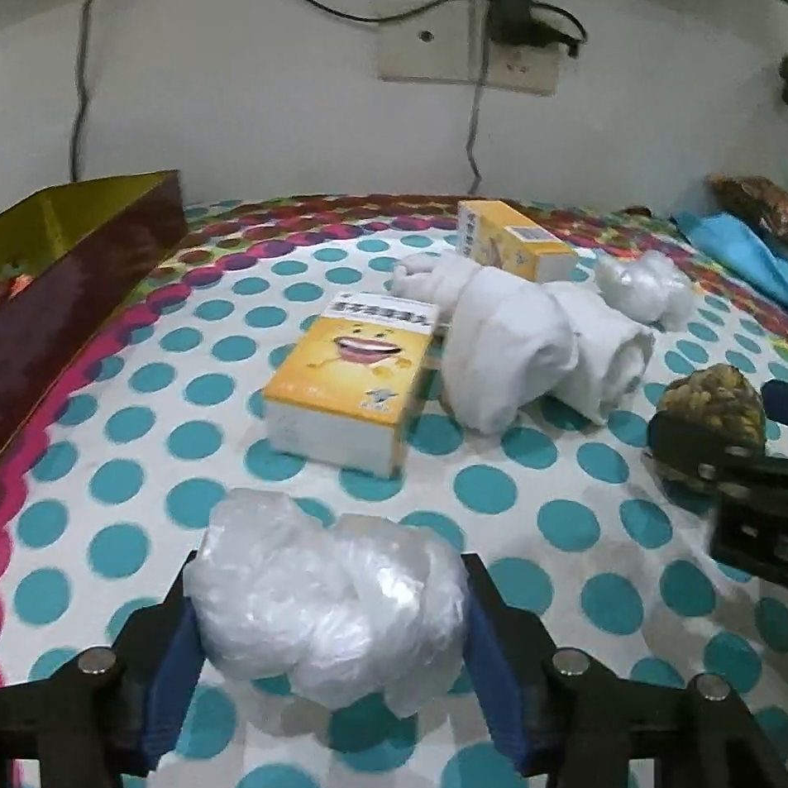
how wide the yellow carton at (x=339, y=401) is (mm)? Approximately 52mm.
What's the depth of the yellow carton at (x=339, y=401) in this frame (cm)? I'd estimate 18.0cm.
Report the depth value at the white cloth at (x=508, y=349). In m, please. Depth: 0.172m.
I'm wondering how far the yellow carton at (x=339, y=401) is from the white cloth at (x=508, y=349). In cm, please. Roughly 6.4cm in a straight line.
